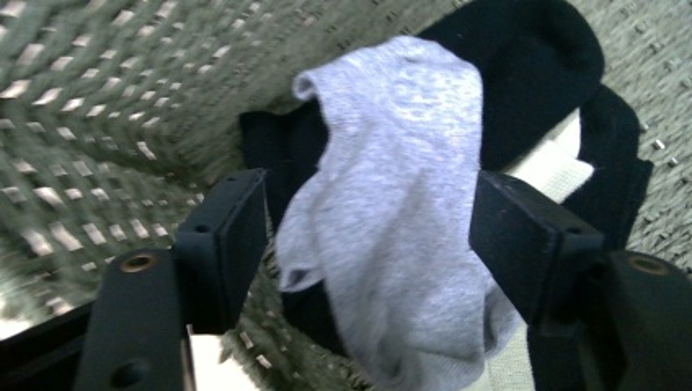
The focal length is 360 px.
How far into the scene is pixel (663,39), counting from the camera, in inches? 6.2 inches
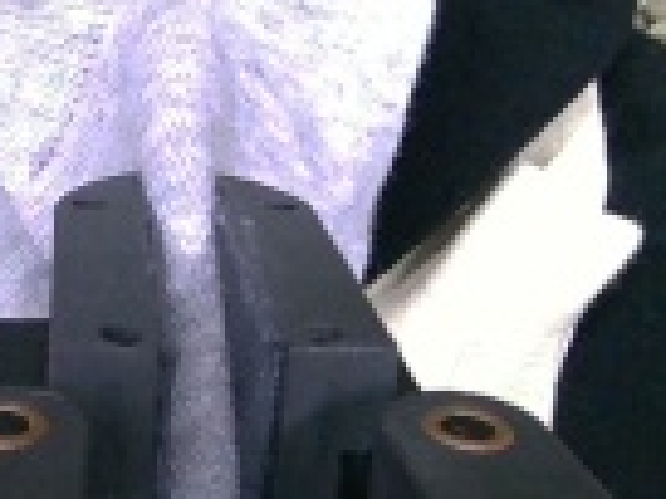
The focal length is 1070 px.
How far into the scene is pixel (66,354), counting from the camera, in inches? 3.2 inches
